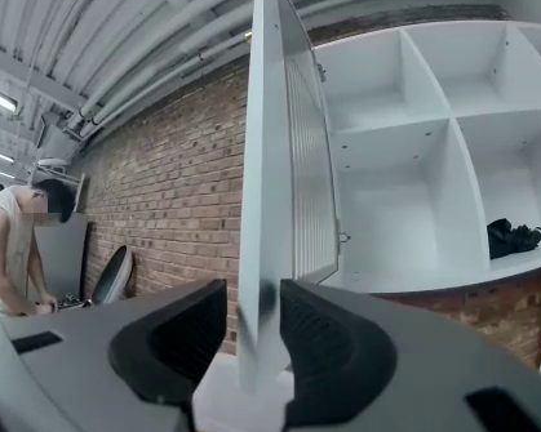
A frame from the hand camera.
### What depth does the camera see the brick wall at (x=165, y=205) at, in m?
1.021

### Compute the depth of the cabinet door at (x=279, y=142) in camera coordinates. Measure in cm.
13.8

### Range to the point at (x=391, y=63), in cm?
45.9

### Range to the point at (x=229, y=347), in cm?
74.2

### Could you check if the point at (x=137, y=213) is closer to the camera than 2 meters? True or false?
True

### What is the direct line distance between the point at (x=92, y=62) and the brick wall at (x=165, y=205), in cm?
175.2

